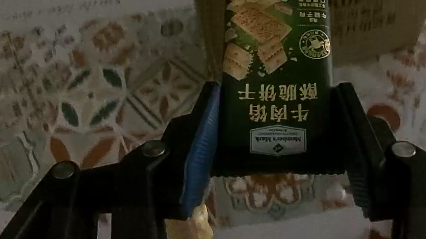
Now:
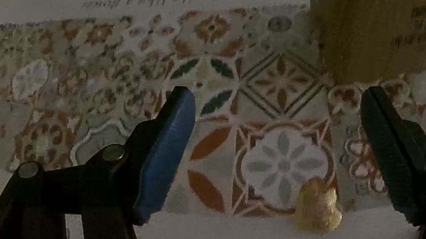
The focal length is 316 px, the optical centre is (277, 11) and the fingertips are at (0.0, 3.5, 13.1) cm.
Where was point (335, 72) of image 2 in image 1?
[213, 78]
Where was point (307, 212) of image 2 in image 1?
[177, 227]
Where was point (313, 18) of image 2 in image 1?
[200, 20]
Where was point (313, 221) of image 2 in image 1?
[183, 237]
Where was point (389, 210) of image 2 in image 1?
[270, 227]
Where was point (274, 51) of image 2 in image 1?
[162, 57]
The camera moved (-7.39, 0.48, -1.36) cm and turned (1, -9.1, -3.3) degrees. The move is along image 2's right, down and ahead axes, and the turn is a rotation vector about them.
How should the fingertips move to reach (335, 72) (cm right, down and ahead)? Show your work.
Same point in image 1: (213, 78)
Lens distortion: small
Without the rotation = (213, 78) rotated by (-1, 9.1, 3.3) degrees = (260, 80)
Parallax in x = 260 − 335 = -75 px
Pixels from centre = 260 − 277 = -17 px
Depth = (focal length × move right − pixels from centre × move ahead) / parallax = (316 × (-7.39) − (-17) × (-1.36)) / (-75) = (-2335.24 − 23.12) / (-75) = -2358.36 / (-75) = 31.4 cm
Right of the camera ≈ 5.9 cm
Down from the camera ≈ 6.3 cm
Offset = (right, down, depth) − fingertips = (5.9, 6.3, 31.4) − (0.0, 3.5, 13.1) = (5.9, 2.8, 18.3) cm
Would the fingertips close on that exact spot? no
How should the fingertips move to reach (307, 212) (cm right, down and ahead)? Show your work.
Same point in image 1: (177, 227)
Lens distortion: too large to triangulate
Depth by eye ≈ 19.7 cm
Right of the camera ≈ 2.2 cm
Down from the camera ≈ 14.8 cm
Offset = (right, down, depth) − fingertips = (2.2, 14.8, 19.7) − (0.0, 3.5, 13.1) = (2.2, 11.3, 6.6) cm
Would the fingertips close on that exact spot? no
